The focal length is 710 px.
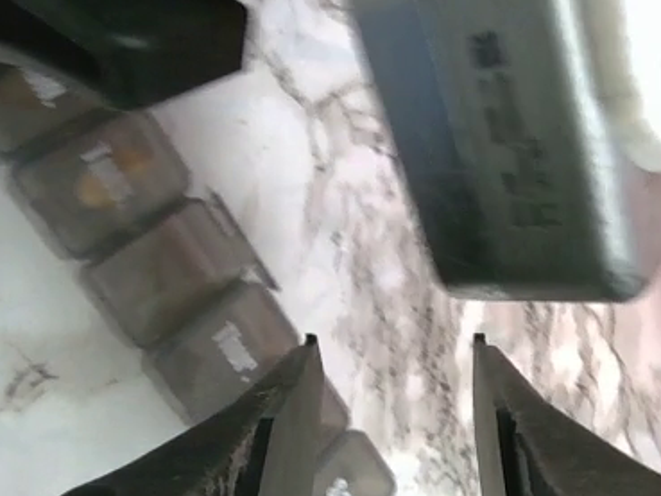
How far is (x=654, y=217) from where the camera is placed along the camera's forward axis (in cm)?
6.7

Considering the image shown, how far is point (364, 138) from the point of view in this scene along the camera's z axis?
247 millimetres

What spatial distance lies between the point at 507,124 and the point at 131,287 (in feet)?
0.464

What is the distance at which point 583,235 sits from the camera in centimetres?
6.5

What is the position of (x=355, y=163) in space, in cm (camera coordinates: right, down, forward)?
(0.9, -2.9, 24.6)

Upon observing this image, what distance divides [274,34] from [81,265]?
0.099 meters

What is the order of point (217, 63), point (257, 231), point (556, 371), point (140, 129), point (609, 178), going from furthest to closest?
point (556, 371) > point (257, 231) > point (140, 129) > point (217, 63) > point (609, 178)

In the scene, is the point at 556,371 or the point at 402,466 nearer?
the point at 402,466

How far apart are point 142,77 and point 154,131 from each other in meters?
0.112

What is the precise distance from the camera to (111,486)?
8.2cm

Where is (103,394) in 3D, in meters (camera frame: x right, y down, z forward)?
(-0.065, 0.043, 0.212)

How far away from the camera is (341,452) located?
21.7 cm

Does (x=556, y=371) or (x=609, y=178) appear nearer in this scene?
(x=609, y=178)

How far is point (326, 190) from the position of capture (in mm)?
241

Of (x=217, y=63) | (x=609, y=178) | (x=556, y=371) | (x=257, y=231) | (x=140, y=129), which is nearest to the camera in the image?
(x=609, y=178)

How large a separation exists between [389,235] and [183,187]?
81mm

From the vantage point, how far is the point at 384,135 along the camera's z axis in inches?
9.84

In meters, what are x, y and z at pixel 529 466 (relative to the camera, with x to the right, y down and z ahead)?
(0.024, 0.026, 0.081)

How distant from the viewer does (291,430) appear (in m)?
0.115

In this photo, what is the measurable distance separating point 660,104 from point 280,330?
16.2 cm

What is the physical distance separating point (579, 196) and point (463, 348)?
0.204m

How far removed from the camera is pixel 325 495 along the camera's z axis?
0.697 feet

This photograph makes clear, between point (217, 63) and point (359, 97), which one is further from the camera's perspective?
point (359, 97)
